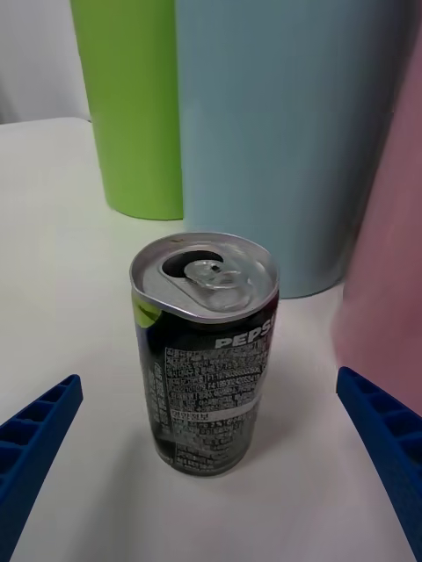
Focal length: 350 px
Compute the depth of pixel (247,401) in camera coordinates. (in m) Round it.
0.14 m
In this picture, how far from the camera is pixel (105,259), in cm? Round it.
31 cm
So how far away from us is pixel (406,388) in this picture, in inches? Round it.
7 in
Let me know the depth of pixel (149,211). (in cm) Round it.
37 cm
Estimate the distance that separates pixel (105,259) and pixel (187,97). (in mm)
156 mm
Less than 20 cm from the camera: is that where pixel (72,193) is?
no
